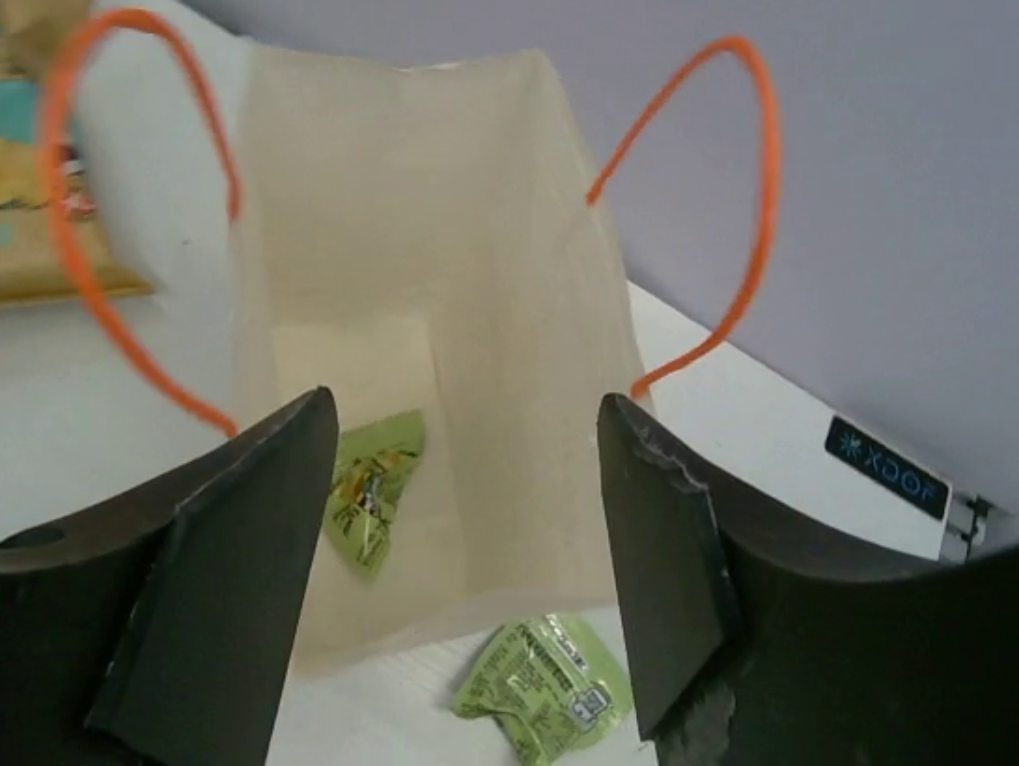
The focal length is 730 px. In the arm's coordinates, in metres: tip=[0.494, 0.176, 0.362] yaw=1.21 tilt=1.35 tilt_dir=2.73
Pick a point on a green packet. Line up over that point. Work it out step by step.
Green packet: pixel (547, 680)
Where the gripper would land: (354, 593)
Offset right in the image: about 0.120 m
Offset up in the image: about -0.047 m
Image right, in the arm's axes = (cos(yaw), sin(yaw)) = (cos(1.21), sin(1.21)) = (0.353, 0.936)
Image up, in the arm's axes = (-sin(yaw), cos(yaw)) = (-0.936, 0.353)
Move = offset right * image right + offset up * image up = 0.120 * (0.353, 0.936) + (-0.047) * (-0.936, 0.353) = (0.086, 0.096) m
New position = tip + move = (0.494, 0.176) + (0.086, 0.096) = (0.580, 0.272) m
Length of the move = sqrt(0.086^2 + 0.096^2) = 0.129 m
Lined up to begin with (within 0.02 m)? 0.129 >= 0.02, so no
